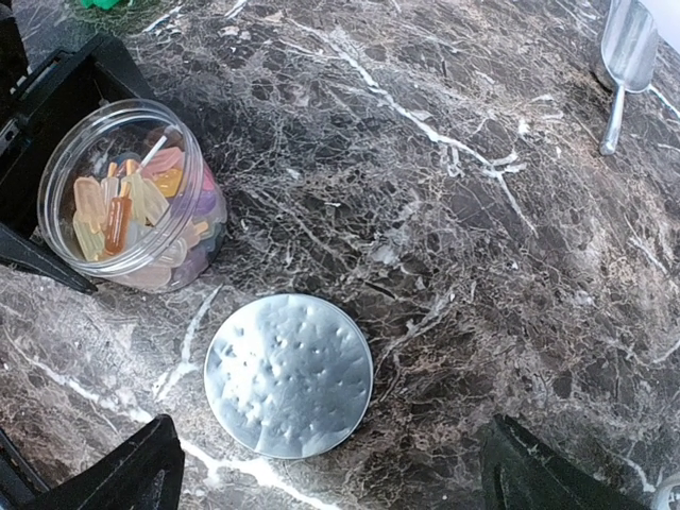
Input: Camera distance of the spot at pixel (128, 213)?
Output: The camera is separated from the spot at pixel (128, 213) by 15.0cm.
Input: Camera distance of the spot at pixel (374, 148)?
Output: The camera is separated from the spot at pixel (374, 148) by 20.8cm.
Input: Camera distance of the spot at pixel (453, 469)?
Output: The camera is separated from the spot at pixel (453, 469) by 16.6cm.
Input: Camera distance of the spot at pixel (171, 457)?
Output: The camera is separated from the spot at pixel (171, 457) by 8.9cm.
